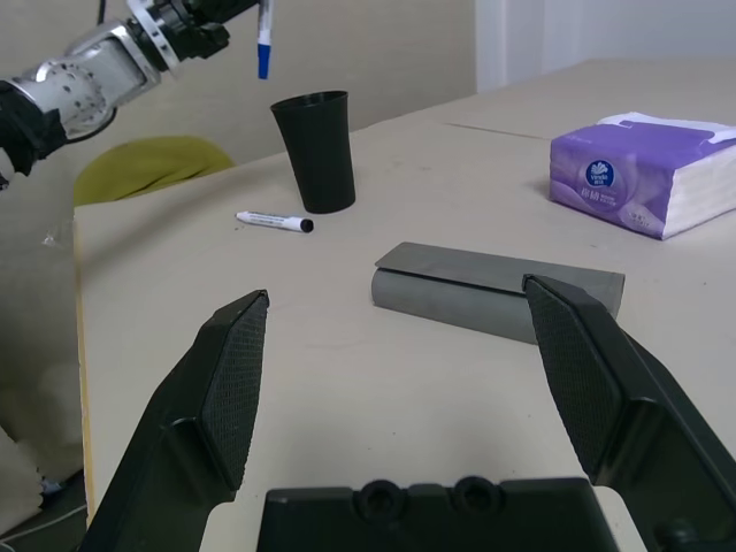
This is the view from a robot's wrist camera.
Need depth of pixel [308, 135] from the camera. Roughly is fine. I'd say 467 mm.
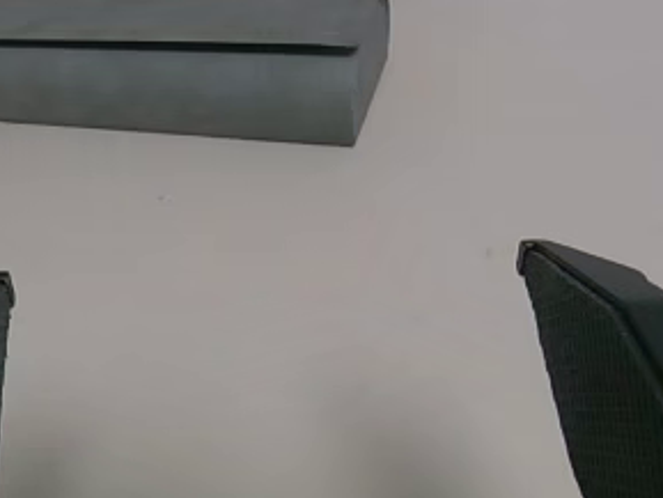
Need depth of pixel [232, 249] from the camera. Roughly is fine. I'd say 247 mm.
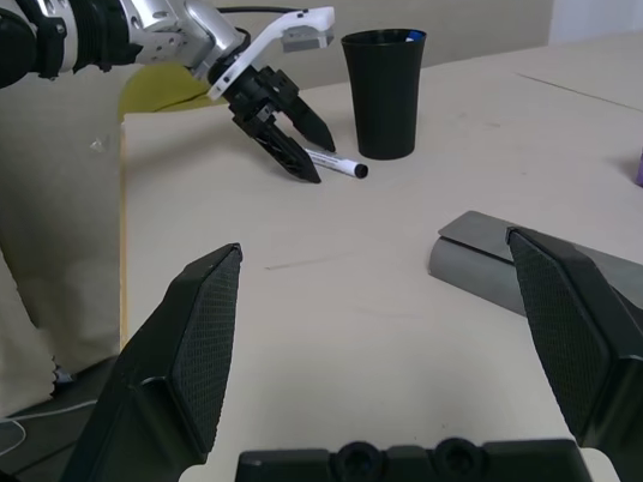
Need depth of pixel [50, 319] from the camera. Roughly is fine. I'd say 1306 mm.
